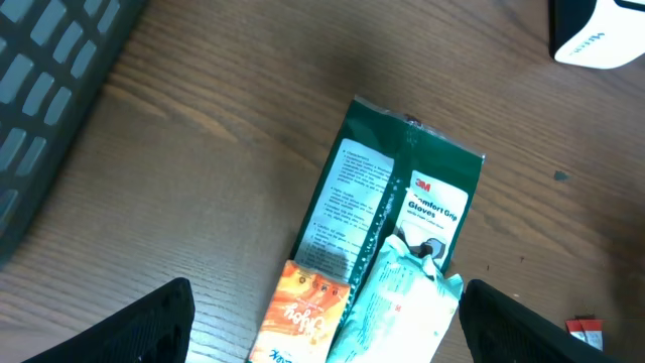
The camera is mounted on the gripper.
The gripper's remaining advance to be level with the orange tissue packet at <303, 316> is 10 centimetres.
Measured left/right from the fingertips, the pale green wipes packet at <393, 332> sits 5 centimetres to the right.
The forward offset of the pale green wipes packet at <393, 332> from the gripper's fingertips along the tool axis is 10 centimetres.
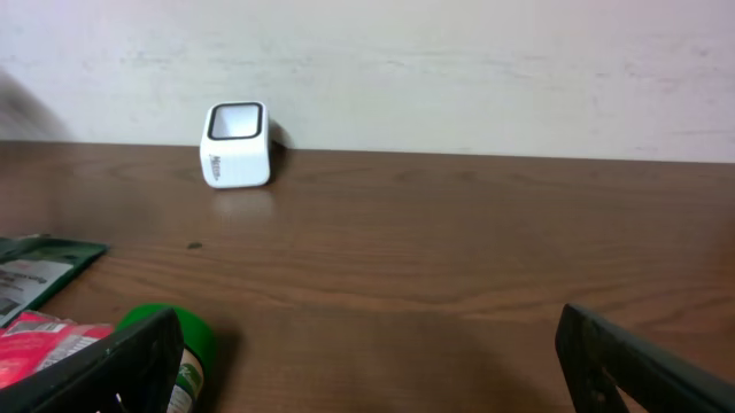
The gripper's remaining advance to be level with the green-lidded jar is 11 centimetres.
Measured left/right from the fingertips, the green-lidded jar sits 11 centimetres to the left.
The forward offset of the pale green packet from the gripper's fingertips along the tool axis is 24 centimetres.
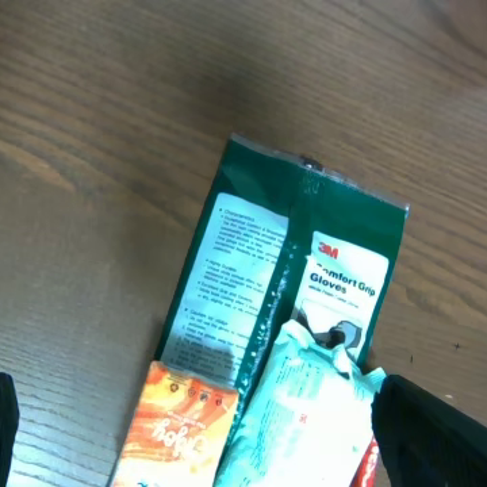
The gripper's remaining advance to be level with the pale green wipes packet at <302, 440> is 10 centimetres.
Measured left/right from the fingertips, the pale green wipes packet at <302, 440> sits 6 centimetres to the right.
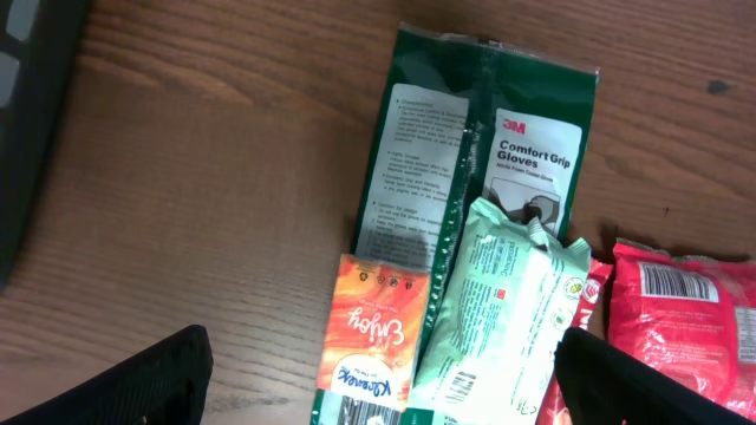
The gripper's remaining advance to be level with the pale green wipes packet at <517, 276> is 10 centimetres.
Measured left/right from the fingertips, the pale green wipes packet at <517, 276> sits 8 centimetres to the right.
